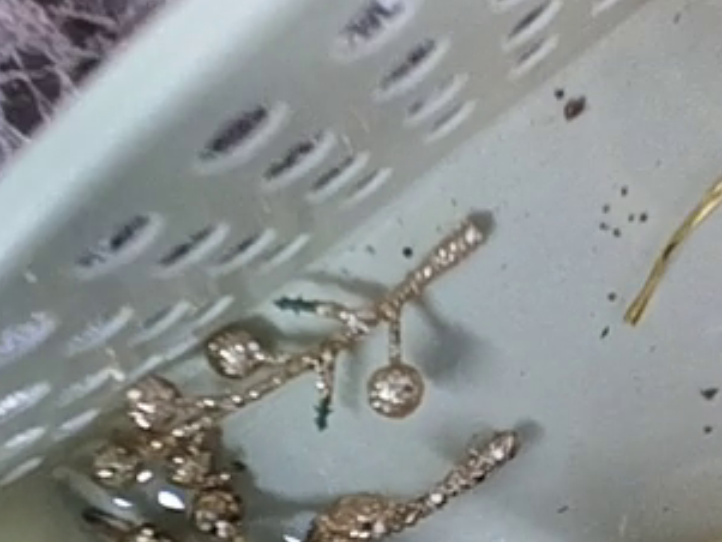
Report the depth value at pixel column 454, row 15.
Around 3.1 inches
Could you estimate how far pixel column 305, row 245 is from the camera?
Around 4.8 inches
From this vantage point, how far off is pixel column 181, row 399?
Around 5.4 inches
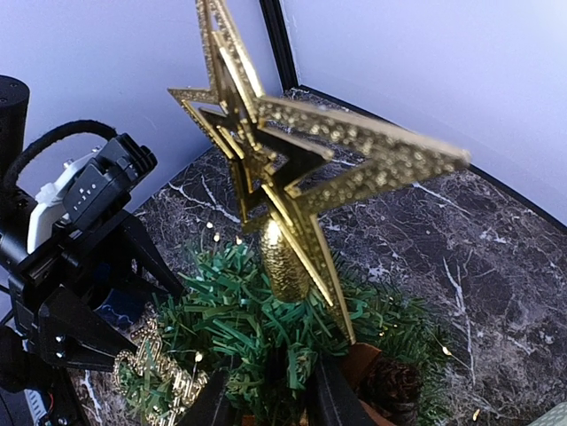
Report the depth value at pixel column 231, row 405.
Around 2.9 inches
Could you estimate how far pixel column 361, row 40 is from the camera?
Around 18.1 inches
From this vantage point, how far off is pixel column 434, row 68?
Around 15.3 inches
